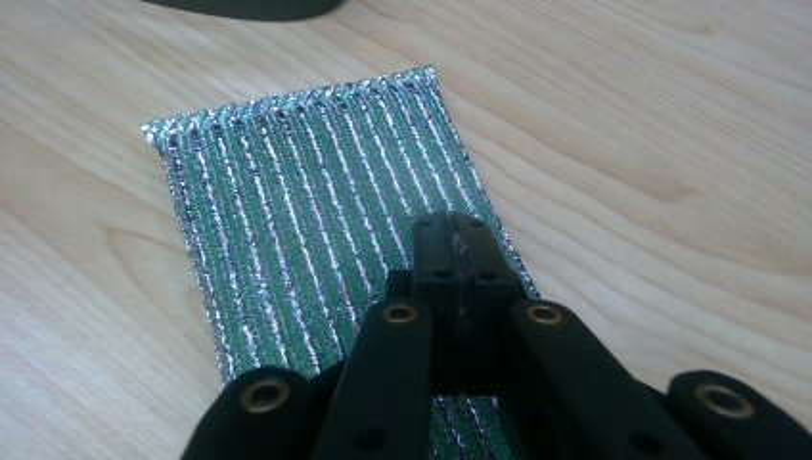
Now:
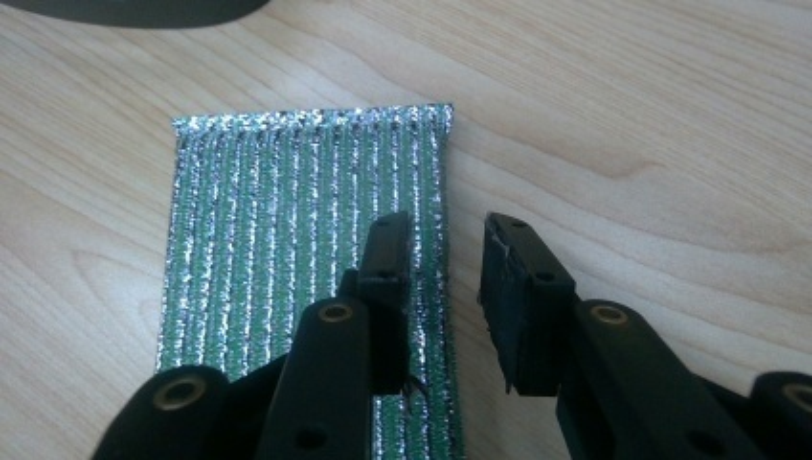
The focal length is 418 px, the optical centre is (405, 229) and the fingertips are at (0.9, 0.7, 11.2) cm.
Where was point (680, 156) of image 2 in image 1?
[715, 187]
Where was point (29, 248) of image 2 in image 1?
[49, 221]
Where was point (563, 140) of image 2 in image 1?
[615, 163]
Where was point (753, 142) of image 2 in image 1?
[767, 181]
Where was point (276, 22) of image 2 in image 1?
[344, 28]
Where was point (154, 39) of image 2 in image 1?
[215, 25]
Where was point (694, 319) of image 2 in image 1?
[748, 330]
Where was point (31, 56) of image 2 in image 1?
[71, 22]
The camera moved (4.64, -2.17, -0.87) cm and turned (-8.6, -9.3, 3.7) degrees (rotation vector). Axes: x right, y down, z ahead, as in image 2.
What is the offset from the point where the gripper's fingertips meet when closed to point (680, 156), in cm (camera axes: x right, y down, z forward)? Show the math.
In image 1: (715, 187)
Lens distortion: small
Corrected for the turn = (715, 187) rotated by (8.6, 9.3, -3.7) degrees = (843, 84)
Parallax in x = 843 - 680 = 163 px
Pixels from centre = 843 - 405 = 438 px
Depth = (focal length * move right - pixels from centre * move ahead) / parallax = (418 * 4.64 - 438 * (-0.87)) / 163 = (1939.52 - (-381.06)) / 163 = 2320.58 / 163 = 14.2 cm
Right of the camera ≈ 9.5 cm
Down from the camera ≈ -2.5 cm
From the fingertips = (right, down, depth) - fingertips = (9.5, -2.5, 14.2) - (0.9, 0.7, 11.2) = (8.6, -3.2, 3.0) cm
Between the fingers? no
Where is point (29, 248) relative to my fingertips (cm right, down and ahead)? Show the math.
In image 1: (49, 221)
Lens distortion: small
Corrected for the turn = (49, 221) rotated by (8.6, 9.3, -3.7) degrees = (148, 181)
Parallax in x = 148 - 29 = 119 px
Pixels from centre = 148 - 405 = -257 px
Depth = (focal length * move right - pixels from centre * move ahead) / parallax = (418 * 4.64 - (-257) * (-0.87)) / 119 = (1939.52 - 223.59) / 119 = 1715.93 / 119 = 14.4 cm
Right of the camera ≈ -13.1 cm
Down from the camera ≈ 0.7 cm
From the fingertips = (right, down, depth) - fingertips = (-13.1, 0.7, 14.4) - (0.9, 0.7, 11.2) = (-14.0, 0.0, 3.2) cm
Between the fingers? no
